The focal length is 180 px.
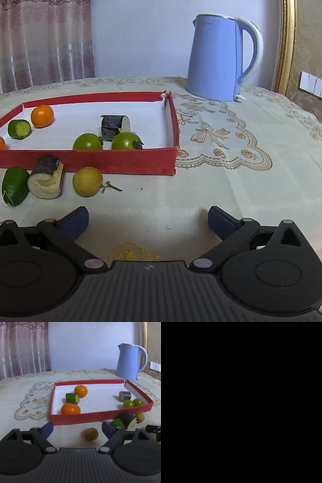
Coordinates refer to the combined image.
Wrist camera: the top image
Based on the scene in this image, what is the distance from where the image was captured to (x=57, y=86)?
1.747 ft

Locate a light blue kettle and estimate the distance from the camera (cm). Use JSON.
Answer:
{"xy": [221, 58], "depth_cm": 38.7}

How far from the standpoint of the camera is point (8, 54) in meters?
0.646

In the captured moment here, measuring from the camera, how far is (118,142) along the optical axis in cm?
19.8

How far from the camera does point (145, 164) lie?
0.186 m

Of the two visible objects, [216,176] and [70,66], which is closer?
[216,176]

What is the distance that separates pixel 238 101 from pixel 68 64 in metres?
1.170

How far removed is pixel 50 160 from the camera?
0.537ft

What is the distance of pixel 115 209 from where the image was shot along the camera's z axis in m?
0.158

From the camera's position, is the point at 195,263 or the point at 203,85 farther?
the point at 203,85

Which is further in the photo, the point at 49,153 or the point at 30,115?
the point at 30,115

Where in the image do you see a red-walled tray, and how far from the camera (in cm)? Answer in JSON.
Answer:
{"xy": [76, 161], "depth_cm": 17.8}

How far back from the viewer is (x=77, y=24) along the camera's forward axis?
0.947 metres

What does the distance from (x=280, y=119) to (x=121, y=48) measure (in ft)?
3.606

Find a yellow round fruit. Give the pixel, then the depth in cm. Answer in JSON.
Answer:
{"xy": [87, 181], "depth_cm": 15.8}

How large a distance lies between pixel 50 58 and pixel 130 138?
115.0cm

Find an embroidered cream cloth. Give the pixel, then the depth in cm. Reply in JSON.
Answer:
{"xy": [249, 173], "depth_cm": 20.9}

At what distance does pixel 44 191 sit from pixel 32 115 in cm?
18.5

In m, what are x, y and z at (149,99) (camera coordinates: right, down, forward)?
(-0.021, -0.115, 0.331)

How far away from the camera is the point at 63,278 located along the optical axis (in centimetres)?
4.3

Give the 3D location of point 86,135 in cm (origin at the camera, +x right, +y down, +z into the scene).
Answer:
(-8.4, -3.0, 19.5)
